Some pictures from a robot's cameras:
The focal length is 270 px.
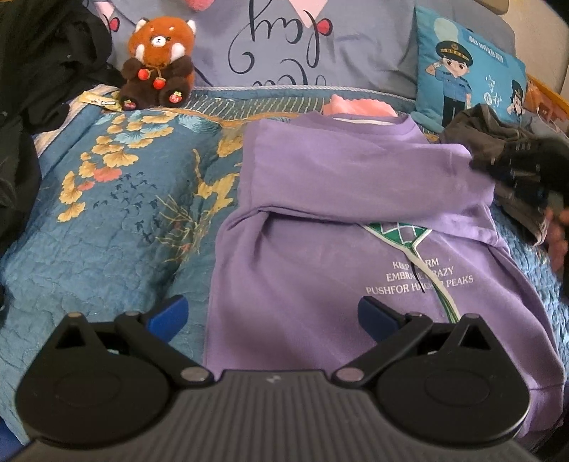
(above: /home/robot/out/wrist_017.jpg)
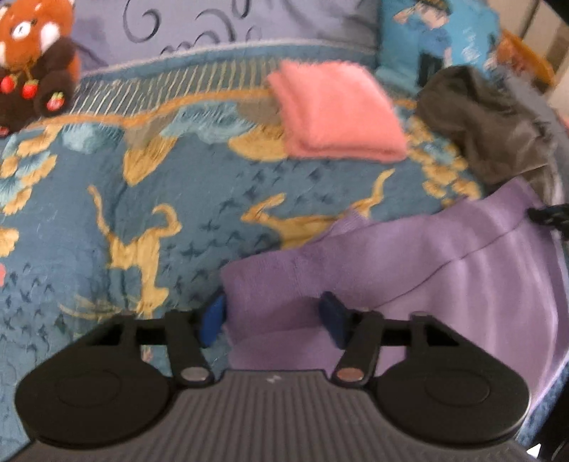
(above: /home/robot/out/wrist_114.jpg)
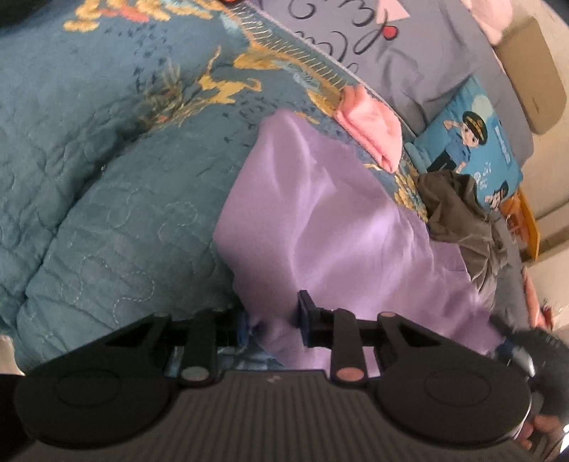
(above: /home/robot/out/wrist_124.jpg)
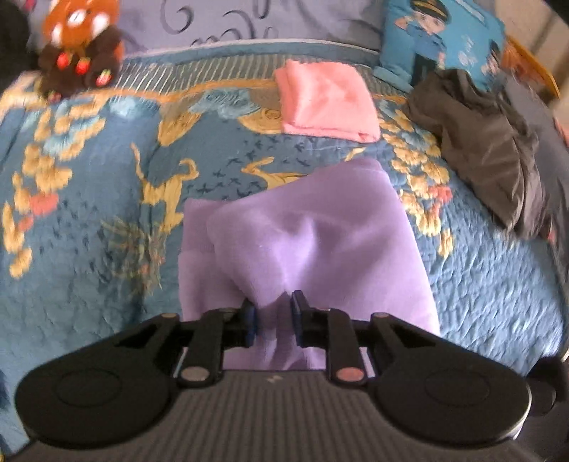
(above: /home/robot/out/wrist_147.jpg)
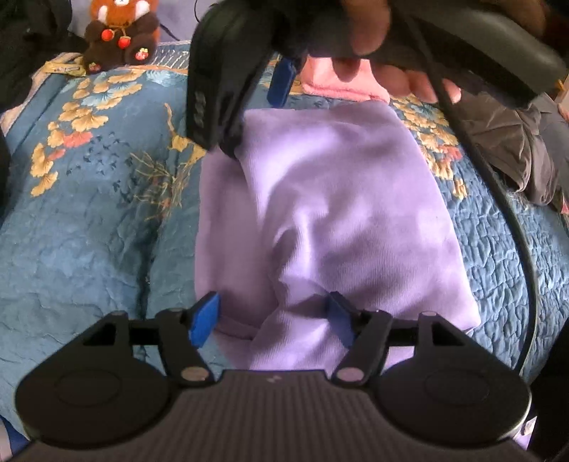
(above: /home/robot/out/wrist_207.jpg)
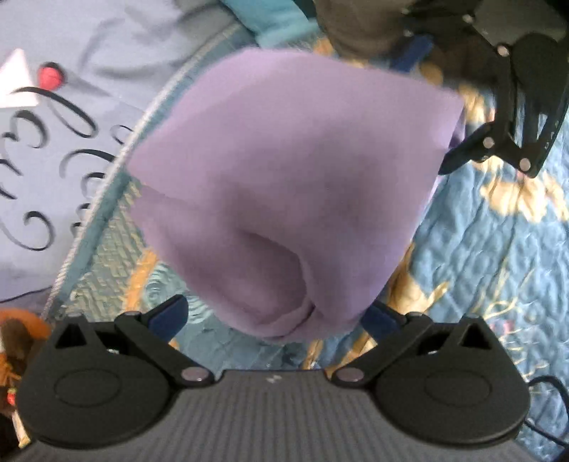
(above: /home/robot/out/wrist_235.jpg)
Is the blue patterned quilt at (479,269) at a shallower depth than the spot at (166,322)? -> no
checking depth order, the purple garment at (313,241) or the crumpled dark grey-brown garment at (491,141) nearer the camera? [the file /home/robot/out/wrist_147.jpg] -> purple garment
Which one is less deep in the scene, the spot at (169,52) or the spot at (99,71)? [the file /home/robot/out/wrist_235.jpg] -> spot at (99,71)
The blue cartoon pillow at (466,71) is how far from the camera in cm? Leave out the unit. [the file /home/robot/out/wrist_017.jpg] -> 42.7
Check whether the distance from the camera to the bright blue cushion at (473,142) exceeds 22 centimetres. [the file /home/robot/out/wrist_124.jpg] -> yes
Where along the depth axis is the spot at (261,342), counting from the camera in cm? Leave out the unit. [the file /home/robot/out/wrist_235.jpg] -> 19.8
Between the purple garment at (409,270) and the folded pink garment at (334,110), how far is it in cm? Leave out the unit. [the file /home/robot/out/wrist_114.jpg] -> 17.5
